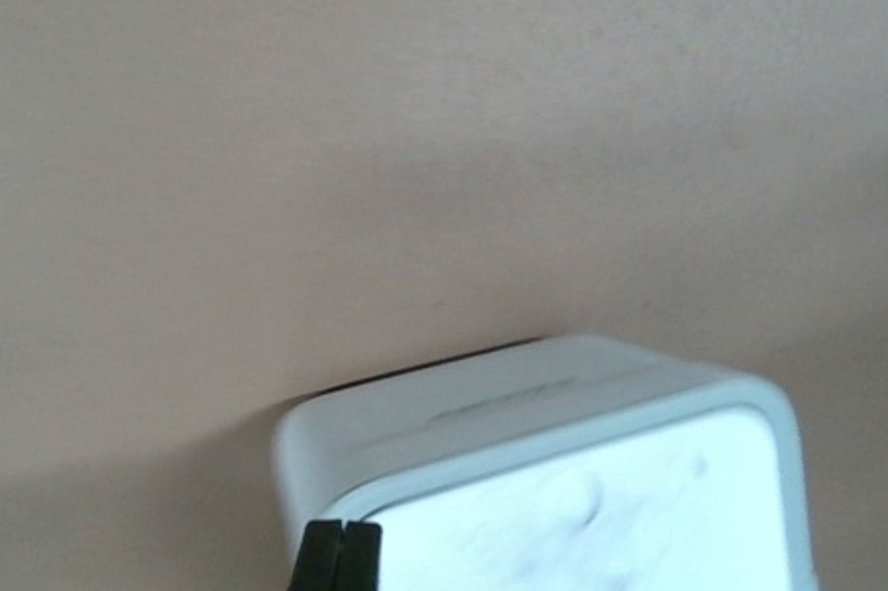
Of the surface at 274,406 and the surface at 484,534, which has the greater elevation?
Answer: surface at 484,534
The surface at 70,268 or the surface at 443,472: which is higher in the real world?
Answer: surface at 443,472
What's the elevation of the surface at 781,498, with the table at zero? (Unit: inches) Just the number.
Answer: 4.5
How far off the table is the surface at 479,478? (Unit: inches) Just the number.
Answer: 4.5
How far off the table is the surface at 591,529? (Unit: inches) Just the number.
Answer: 4.5
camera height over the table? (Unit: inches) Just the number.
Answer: 12.0
